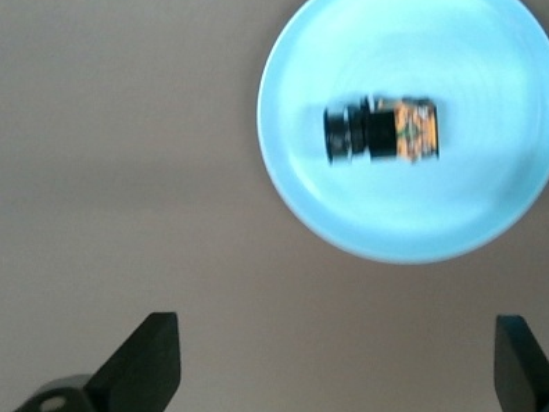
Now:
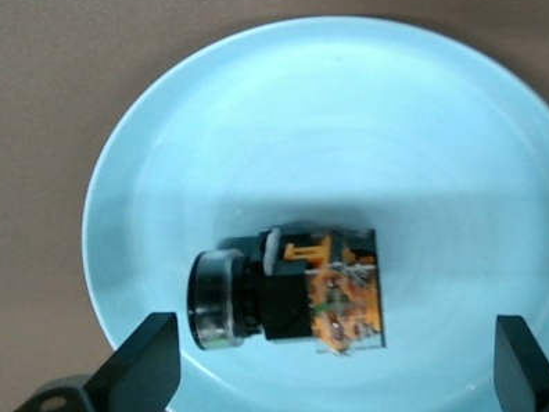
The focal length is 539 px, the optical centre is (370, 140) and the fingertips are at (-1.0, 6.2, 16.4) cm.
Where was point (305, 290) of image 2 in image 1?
[393, 120]
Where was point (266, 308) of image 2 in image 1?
[370, 134]
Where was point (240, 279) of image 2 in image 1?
[353, 117]
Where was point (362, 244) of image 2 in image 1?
[423, 101]
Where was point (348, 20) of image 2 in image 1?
out of view
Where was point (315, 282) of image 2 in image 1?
[399, 115]
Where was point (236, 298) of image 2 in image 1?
[352, 129]
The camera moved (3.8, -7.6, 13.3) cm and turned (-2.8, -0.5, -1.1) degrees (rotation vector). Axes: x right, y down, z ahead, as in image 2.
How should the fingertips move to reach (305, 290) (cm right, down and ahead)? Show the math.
In image 1: (393, 120)
Lens distortion: small
Without the rotation = (393, 120) rotated by (2.8, 0.5, 1.1) degrees = (398, 94)
Parallax in y = 94 − 290 = -196 px
Pixels from centre = 94 − 140 = -46 px
Depth = (focal length × move down − pixels from centre × move ahead) / parallax = (539 × (-7.6) − (-46) × 13.3) / (-196) = (-4096.4 − (-611.8)) / (-196) = -3484.6 / (-196) = 17.8 cm
Right of the camera = (x − centre x) × depth / focal length = (305 − 370) × 17.8 / 539 = -2.1 cm
Down from the camera = (y − centre y) × depth / focal length = (290 − 140) × 17.8 / 539 = 5.0 cm
From the fingertips = (right, down, depth) − fingertips = (-2.1, 5.0, 17.8) − (-1.0, 6.2, 16.4) = (-1.1, -1.2, 1.4) cm
If I closed now, would that point be between the fingertips? maybe
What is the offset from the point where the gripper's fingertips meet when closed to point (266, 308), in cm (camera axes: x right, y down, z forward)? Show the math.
In image 1: (370, 134)
Lens distortion: small
Without the rotation = (370, 134) rotated by (2.8, 0.5, 1.1) degrees = (375, 108)
Parallax in y = 108 − 308 = -200 px
Pixels from centre = 108 − 140 = -32 px
Depth = (focal length × move down − pixels from centre × move ahead) / parallax = (539 × (-7.6) − (-32) × 13.3) / (-200) = (-4096.4 − (-425.6)) / (-200) = -3670.8 / (-200) = 18.4 cm
Right of the camera = (x − centre x) × depth / focal length = (266 − 370) × 18.4 / 539 = -3.6 cm
Down from the camera = (y − centre y) × depth / focal length = (308 − 140) × 18.4 / 539 = 5.7 cm
From the fingertips = (right, down, depth) − fingertips = (-3.6, 5.7, 18.4) − (-1.0, 6.2, 16.4) = (-2.6, -0.5, 2.0) cm
If I closed now, would that point be between the fingertips? no
